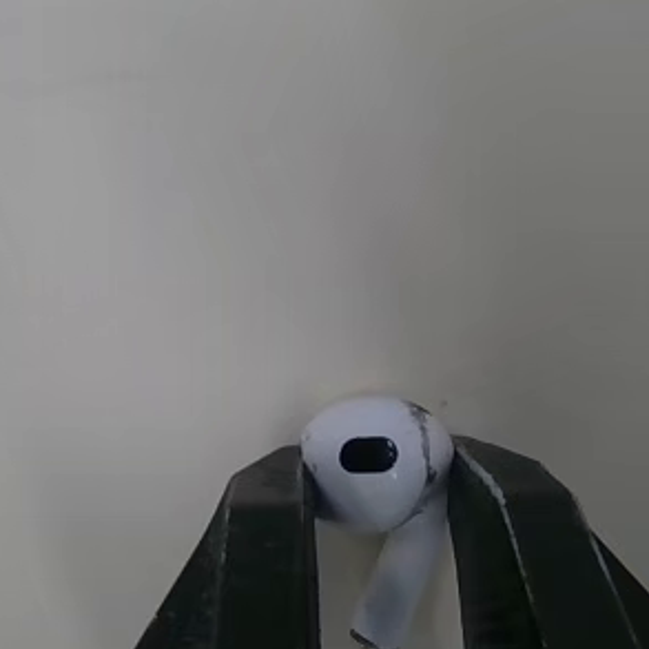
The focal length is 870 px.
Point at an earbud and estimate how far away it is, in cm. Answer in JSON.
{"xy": [377, 452], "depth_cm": 9.3}
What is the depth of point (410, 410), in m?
0.095
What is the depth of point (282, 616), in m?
0.068
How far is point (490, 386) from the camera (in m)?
0.097
